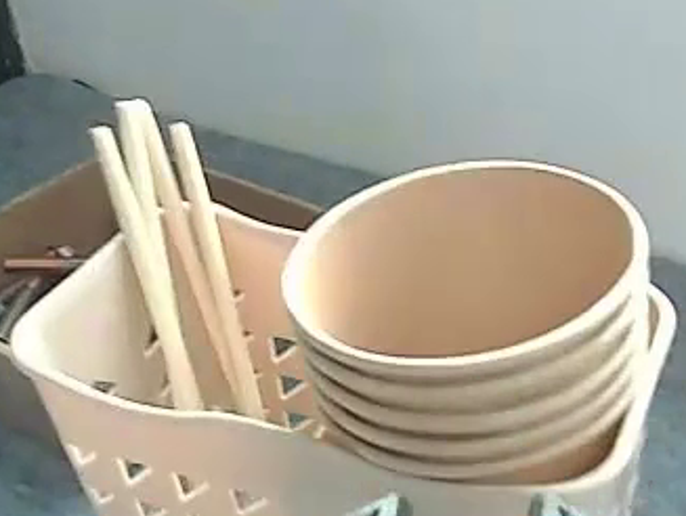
Estimate the true distance between pixel (416,24) and pixel (273,504). Give it in inches. No need to be exact. Spell it out. Answer: fifteen inches
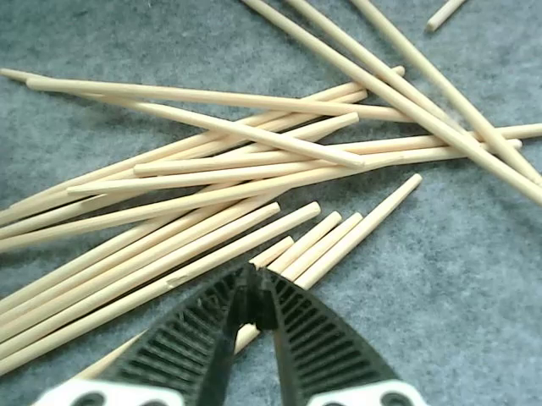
Estimate the true distance between pixel (384,178) and pixel (198,386). Give it in inches. No need to be exact. Spell it out. Answer: four inches
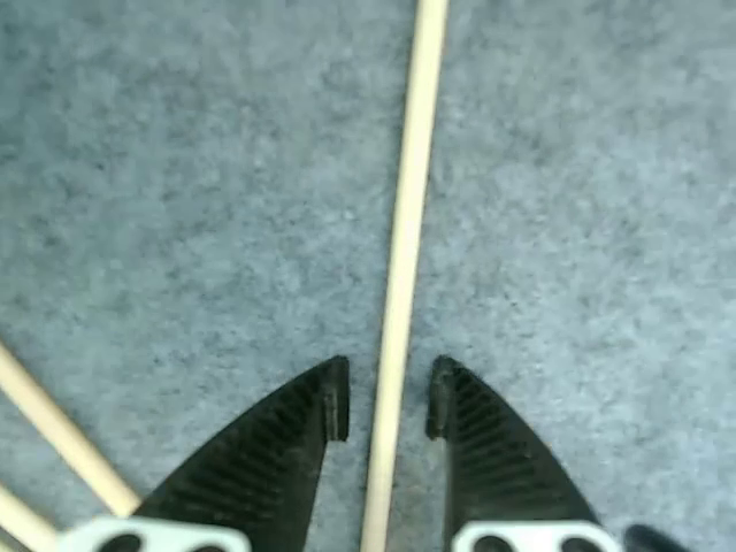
Estimate the true distance between pixel (470,290) and pixel (79,270). Give it in inches. No need to be exact. Spell it out. Answer: three inches
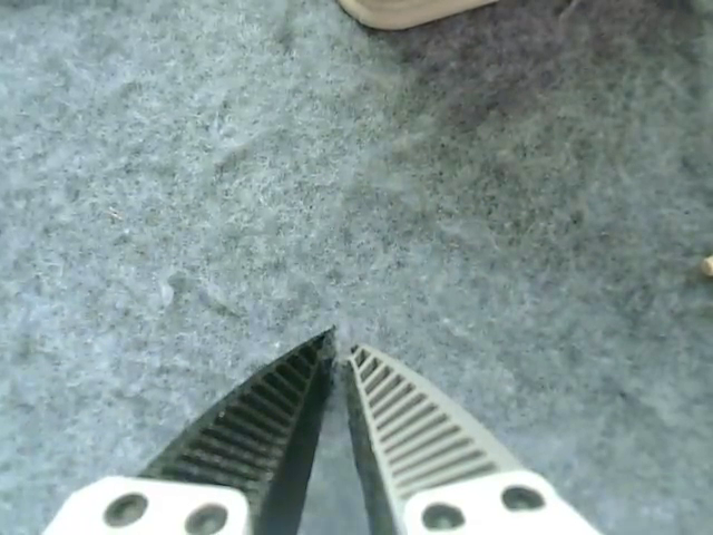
Estimate the true distance between pixel (477,319) and pixel (638,433). Give it in inches. No need to be exact. Spell it out. Answer: two inches
